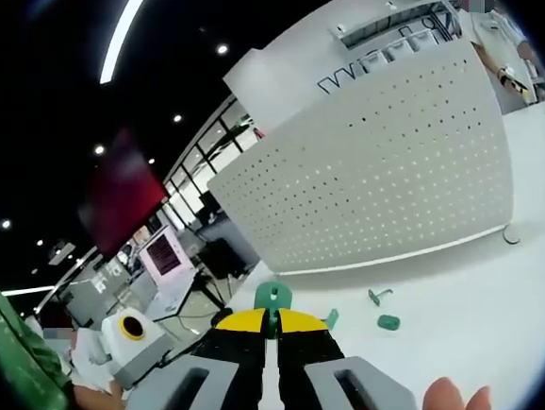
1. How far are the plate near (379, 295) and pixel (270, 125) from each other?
approx. 2.73 metres
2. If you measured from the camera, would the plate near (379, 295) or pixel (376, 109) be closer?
pixel (376, 109)
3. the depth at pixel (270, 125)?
approx. 2.71 metres
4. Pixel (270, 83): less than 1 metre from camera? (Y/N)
N
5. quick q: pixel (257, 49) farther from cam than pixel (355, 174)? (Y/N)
Y
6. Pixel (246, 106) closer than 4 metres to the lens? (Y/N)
Y
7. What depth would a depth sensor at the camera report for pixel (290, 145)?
approx. 0.38 metres
